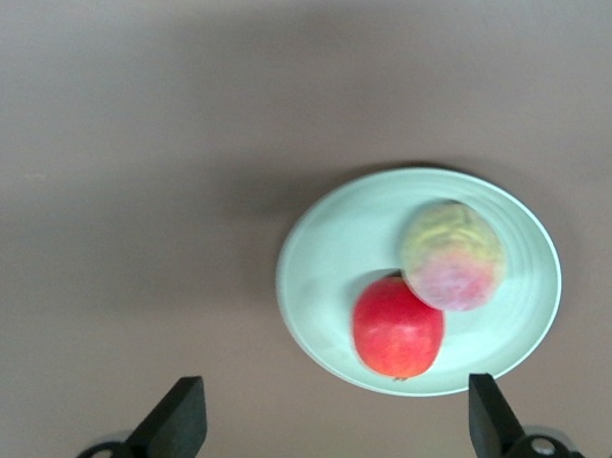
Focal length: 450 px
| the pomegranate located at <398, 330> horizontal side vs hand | Right |
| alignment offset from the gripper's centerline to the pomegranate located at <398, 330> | 3.6 centimetres right, 4.2 centimetres down |
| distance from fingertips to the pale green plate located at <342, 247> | 21.0 centimetres |
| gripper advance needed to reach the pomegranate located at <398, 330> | 16.3 centimetres |
